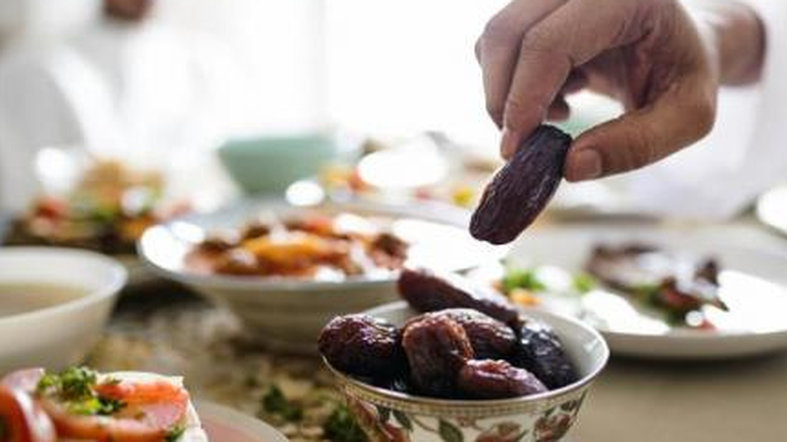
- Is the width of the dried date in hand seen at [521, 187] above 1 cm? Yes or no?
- Yes
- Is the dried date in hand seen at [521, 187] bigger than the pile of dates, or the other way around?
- The pile of dates, at its longest.
